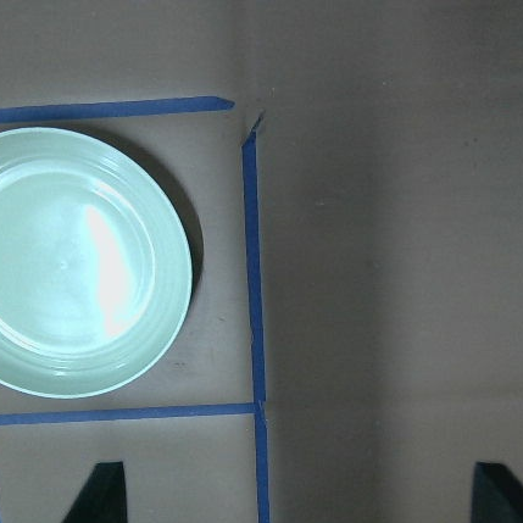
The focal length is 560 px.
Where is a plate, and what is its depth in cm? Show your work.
Pixel: (54, 252)
Endpoints: (53, 129), (53, 396)
Size in pixels = 396 - 129 = 267 px
Physical size ≈ 19.7 cm
Distance = focal length · physical size / size in pixels = 560 · 19.7 / 267 = 41.3 cm
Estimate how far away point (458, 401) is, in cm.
45.8
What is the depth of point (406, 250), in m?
0.422
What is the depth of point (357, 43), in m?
0.381
